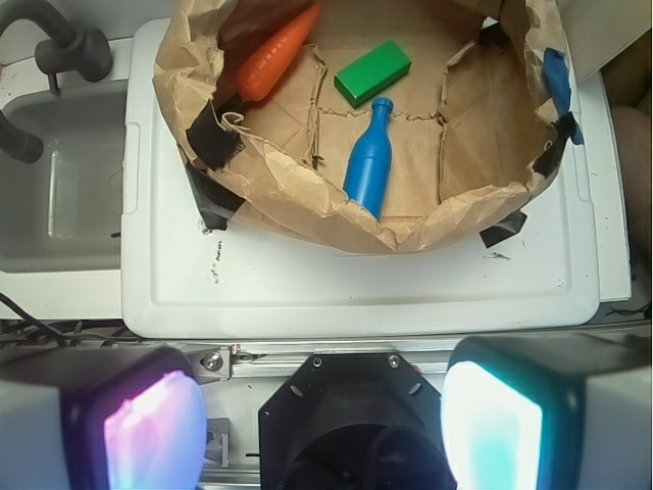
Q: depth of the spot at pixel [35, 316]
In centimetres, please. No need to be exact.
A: The camera is 30 centimetres from the spot at pixel [35, 316].
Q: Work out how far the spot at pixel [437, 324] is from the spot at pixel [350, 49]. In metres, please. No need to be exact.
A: Around 0.25 metres.
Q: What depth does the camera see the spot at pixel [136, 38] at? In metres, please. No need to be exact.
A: 0.30 metres.
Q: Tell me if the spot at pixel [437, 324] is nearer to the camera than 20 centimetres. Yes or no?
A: No
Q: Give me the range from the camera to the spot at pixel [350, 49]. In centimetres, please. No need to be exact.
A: Its depth is about 30 centimetres.
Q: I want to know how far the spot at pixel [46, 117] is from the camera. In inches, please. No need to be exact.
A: I'd say 13 inches.
